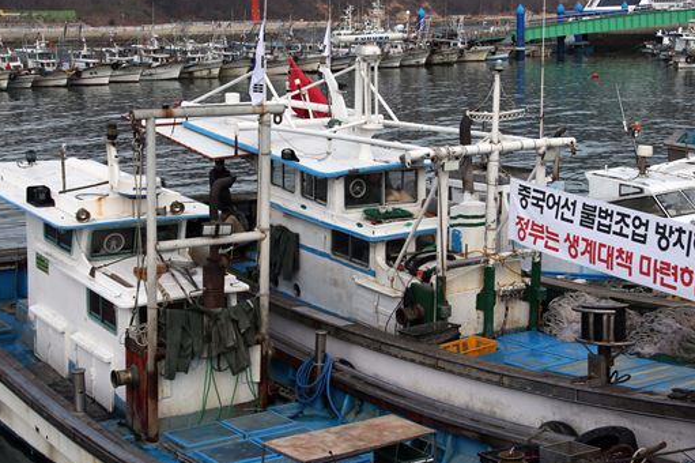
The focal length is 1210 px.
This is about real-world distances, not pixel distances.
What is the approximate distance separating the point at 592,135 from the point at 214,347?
126ft

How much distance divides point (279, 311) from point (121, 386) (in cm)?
317

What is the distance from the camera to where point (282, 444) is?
490 inches

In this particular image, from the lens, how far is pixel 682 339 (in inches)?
602

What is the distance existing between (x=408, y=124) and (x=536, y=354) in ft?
12.9

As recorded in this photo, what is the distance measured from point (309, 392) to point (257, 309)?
1.31 meters

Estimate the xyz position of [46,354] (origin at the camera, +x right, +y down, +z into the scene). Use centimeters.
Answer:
(-414, 170, 1666)

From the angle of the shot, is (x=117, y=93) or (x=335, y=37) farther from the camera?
(x=117, y=93)

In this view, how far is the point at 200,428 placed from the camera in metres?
14.1

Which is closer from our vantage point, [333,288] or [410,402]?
[410,402]

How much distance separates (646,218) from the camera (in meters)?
13.0

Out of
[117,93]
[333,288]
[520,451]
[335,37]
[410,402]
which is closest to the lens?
[520,451]

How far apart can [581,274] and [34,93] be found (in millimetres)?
56763

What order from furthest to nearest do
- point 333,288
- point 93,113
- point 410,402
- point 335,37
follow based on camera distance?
point 93,113 → point 335,37 → point 333,288 → point 410,402

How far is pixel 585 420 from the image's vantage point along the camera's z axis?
13269 mm

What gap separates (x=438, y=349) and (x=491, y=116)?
11.7 ft

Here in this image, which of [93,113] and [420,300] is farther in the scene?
[93,113]

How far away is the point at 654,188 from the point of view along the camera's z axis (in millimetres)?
23104

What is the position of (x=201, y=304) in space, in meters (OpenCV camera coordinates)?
(-1.74, 0.87, 14.49)

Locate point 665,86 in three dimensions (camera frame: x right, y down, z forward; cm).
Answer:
(1874, -853, 7116)

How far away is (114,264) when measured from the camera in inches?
610

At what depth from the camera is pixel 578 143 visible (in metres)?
47.9

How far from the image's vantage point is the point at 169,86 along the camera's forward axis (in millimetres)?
78923
